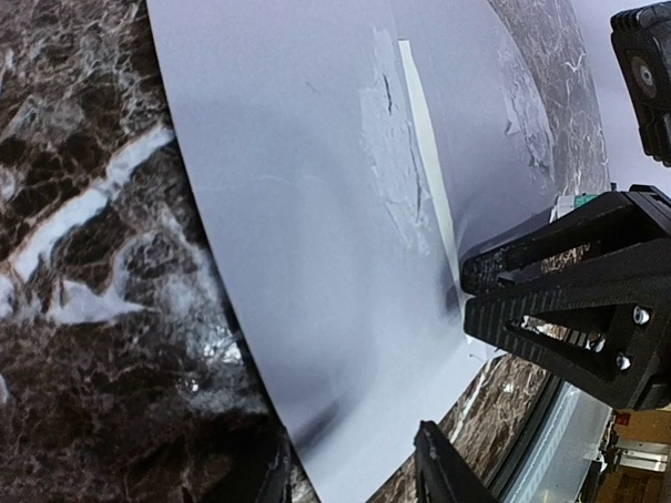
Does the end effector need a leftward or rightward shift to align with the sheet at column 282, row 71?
left
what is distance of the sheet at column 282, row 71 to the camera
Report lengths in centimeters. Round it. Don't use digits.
nine centimetres
